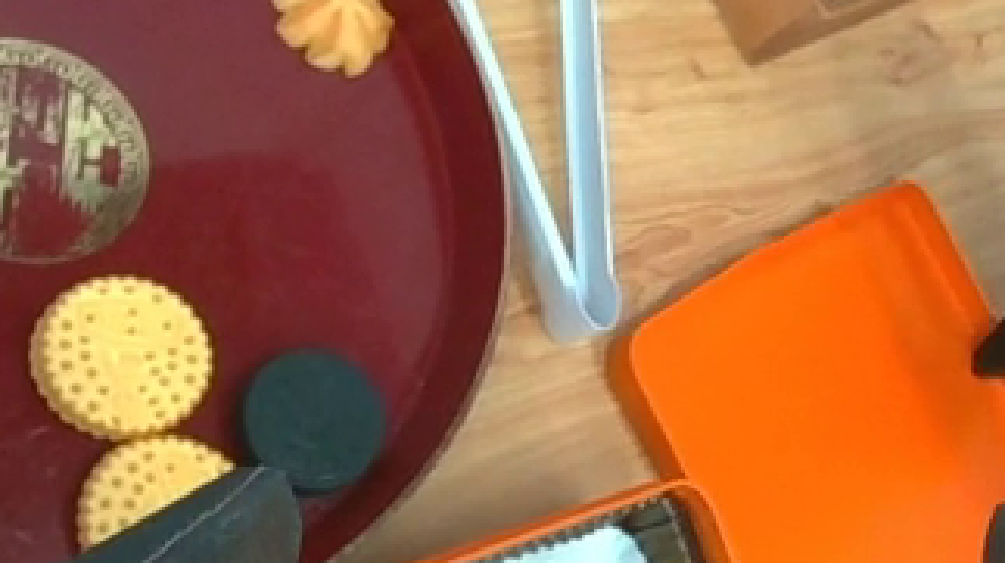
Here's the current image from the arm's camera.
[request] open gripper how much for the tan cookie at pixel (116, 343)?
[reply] Around 0.049 m, I'd say.
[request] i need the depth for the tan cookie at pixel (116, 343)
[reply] About 0.382 m from the camera.
